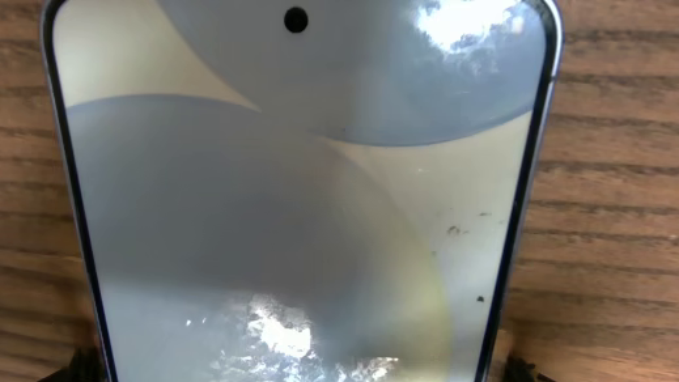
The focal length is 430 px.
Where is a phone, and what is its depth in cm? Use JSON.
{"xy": [301, 135], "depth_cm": 7.4}
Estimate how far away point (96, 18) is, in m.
0.067
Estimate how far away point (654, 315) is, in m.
0.089
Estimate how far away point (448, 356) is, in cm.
9.0
